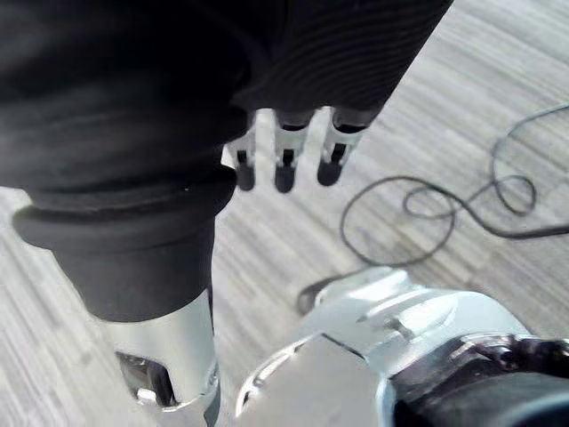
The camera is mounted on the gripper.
camera-to-spot at [304, 293] distance (centimeters): 59
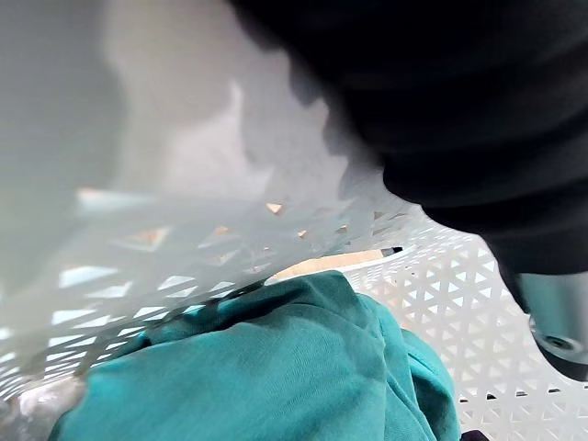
camera-to-spot at [228, 263] distance (centimeters): 9
